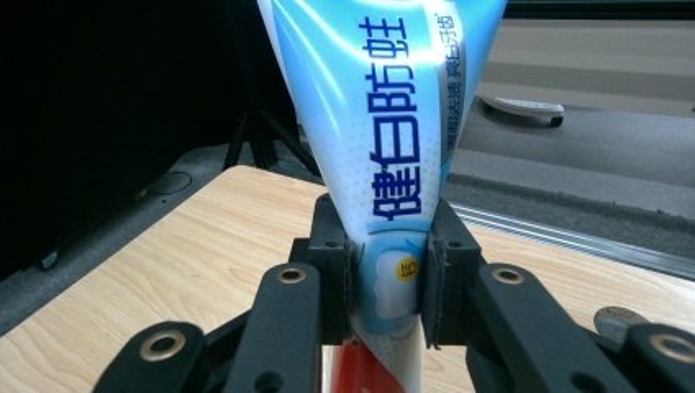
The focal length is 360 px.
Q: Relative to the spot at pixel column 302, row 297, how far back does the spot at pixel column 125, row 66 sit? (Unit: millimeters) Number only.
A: 1197
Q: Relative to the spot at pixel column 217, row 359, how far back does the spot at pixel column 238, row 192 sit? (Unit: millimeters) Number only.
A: 477
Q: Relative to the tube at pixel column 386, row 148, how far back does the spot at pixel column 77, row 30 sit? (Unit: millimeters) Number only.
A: 1026
